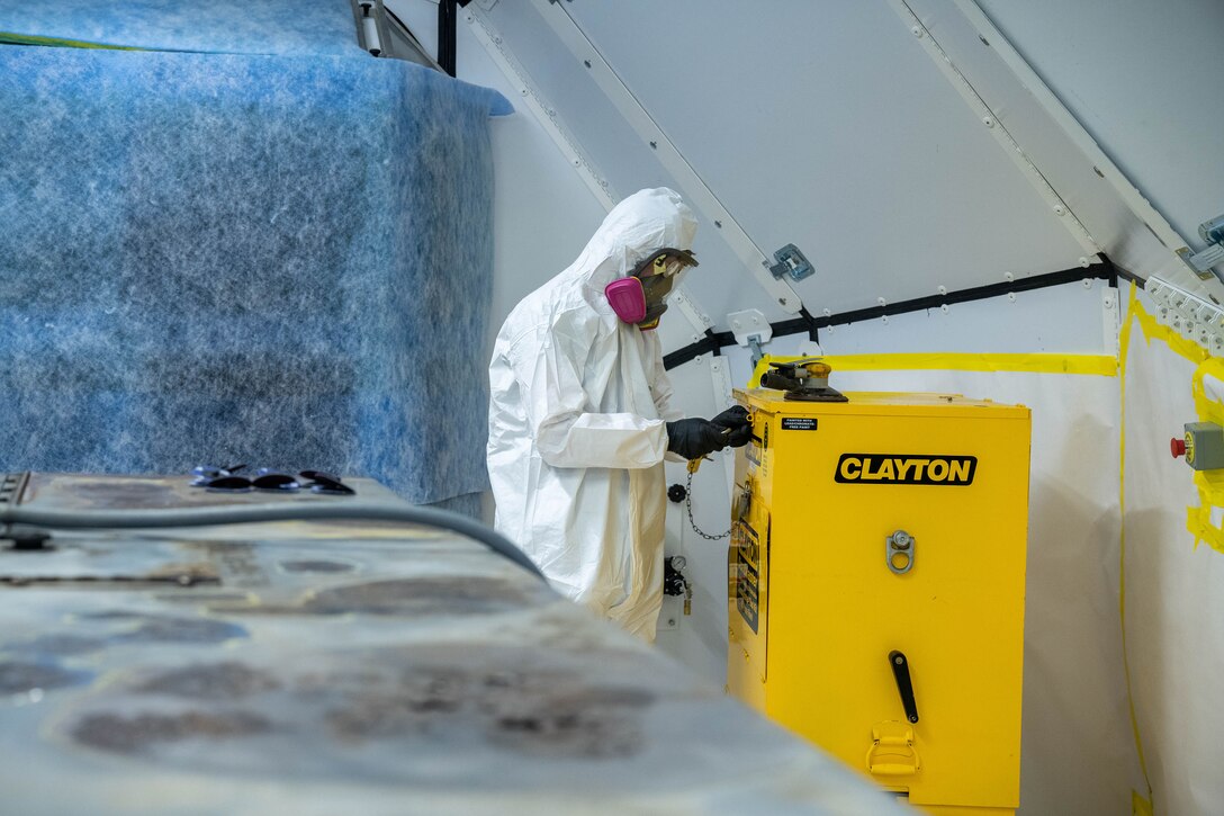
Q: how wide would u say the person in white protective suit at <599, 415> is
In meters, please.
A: 0.65 m wide.
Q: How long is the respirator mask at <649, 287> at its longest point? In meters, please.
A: Maybe 0.24 m.
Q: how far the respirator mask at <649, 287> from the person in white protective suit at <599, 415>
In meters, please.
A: My estimate is 0.37 m.
